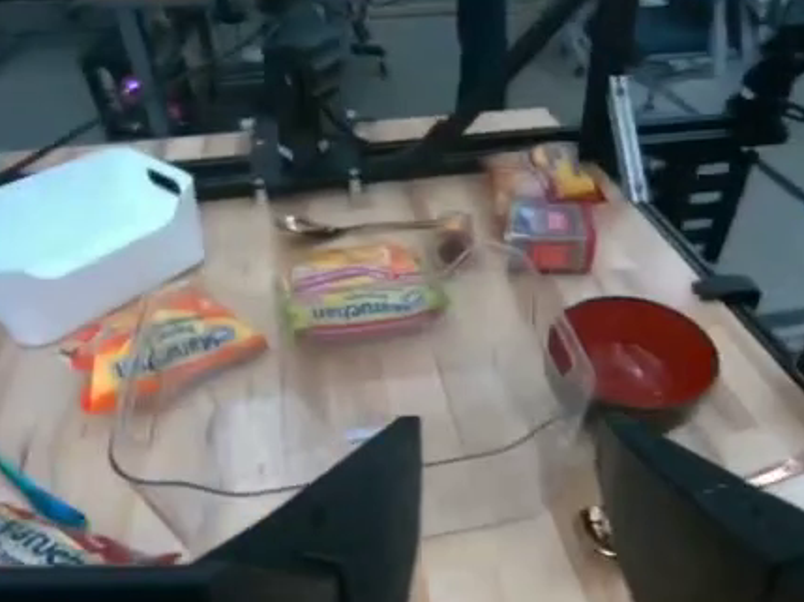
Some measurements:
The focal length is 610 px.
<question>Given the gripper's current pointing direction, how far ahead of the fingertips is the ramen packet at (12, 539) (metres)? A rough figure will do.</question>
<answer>0.17 m</answer>
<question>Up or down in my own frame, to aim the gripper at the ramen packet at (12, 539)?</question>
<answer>down</answer>
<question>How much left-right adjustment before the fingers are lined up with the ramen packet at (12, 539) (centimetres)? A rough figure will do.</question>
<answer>26 cm to the left</answer>
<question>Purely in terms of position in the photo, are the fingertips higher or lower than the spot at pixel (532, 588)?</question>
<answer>higher</answer>
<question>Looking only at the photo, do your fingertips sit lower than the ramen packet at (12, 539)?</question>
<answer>no</answer>
